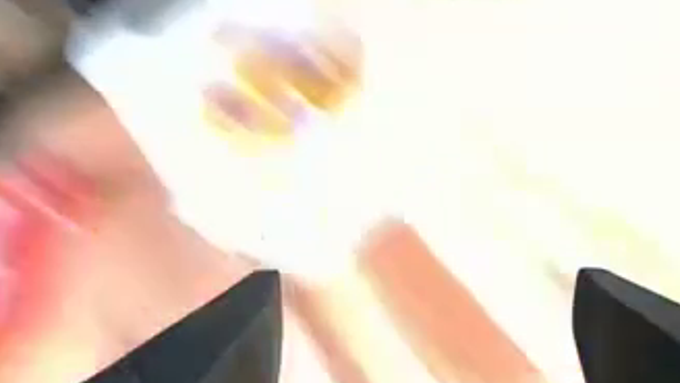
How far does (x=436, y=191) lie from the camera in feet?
1.31

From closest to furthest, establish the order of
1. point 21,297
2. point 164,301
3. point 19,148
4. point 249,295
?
point 249,295 → point 164,301 → point 21,297 → point 19,148

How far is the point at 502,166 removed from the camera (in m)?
0.39

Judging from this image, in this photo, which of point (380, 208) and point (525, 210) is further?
point (380, 208)

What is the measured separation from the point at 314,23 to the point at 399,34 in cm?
6.9

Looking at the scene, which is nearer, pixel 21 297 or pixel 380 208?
pixel 380 208

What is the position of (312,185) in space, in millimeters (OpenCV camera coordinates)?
(-17, -4, 413)

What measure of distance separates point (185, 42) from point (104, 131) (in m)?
0.12

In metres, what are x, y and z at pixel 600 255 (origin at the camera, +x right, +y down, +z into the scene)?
(0.135, 0.033, 0.342)

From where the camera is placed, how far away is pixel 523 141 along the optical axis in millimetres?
392

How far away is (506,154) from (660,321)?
0.32 m

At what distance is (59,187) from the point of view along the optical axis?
1.678 ft

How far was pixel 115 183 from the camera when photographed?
1.677 feet

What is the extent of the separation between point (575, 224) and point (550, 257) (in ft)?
0.07

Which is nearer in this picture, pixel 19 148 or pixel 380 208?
pixel 380 208

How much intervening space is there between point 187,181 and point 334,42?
13.1 cm

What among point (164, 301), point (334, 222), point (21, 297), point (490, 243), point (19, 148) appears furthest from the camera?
point (19, 148)

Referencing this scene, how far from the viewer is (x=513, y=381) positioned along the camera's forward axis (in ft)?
1.08

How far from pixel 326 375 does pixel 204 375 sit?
308 millimetres

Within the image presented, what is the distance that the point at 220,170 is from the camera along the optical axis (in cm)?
43.9

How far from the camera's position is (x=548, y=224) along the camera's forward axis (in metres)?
0.36

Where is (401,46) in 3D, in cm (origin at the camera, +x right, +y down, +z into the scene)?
(4.3, -10.1, 46.8)

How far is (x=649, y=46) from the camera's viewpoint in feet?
1.28
